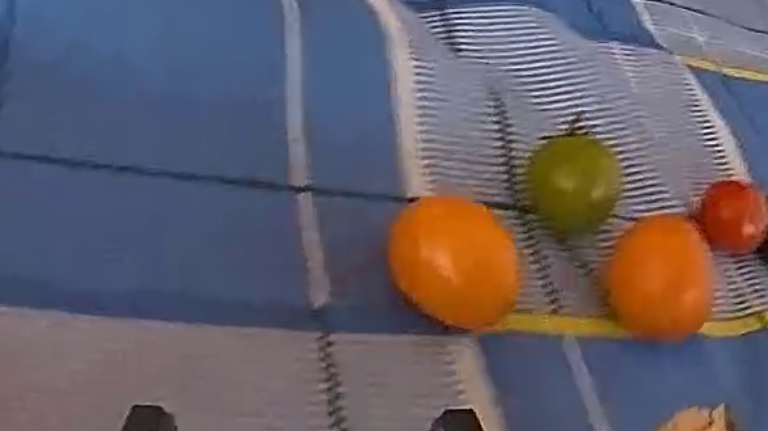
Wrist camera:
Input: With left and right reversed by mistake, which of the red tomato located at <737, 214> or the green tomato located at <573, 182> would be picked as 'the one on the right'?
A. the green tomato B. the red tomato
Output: A. the green tomato
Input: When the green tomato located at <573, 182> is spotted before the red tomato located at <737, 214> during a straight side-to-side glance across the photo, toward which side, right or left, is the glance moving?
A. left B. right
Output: B. right
